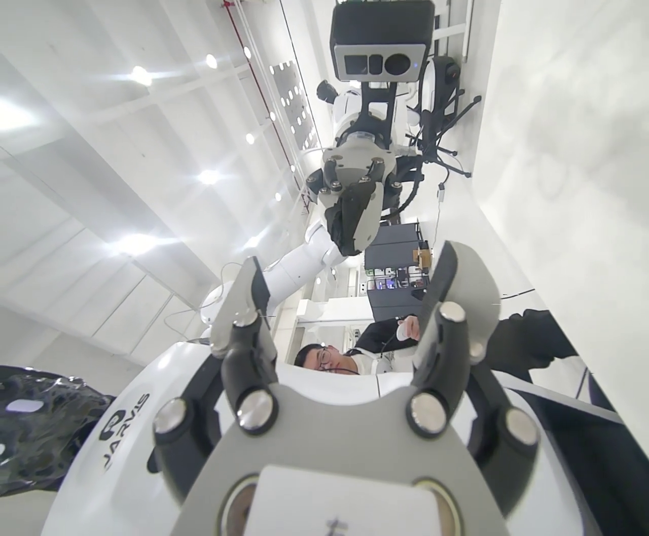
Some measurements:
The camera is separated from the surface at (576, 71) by 0.21 meters.
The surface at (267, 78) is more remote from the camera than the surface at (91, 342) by 2.48 meters.
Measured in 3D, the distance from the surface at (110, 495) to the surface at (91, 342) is 4.43 meters.
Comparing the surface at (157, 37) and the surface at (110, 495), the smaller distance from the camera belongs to the surface at (110, 495).
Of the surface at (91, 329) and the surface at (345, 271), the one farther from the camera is the surface at (345, 271).
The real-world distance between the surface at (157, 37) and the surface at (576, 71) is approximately 6.19 meters.
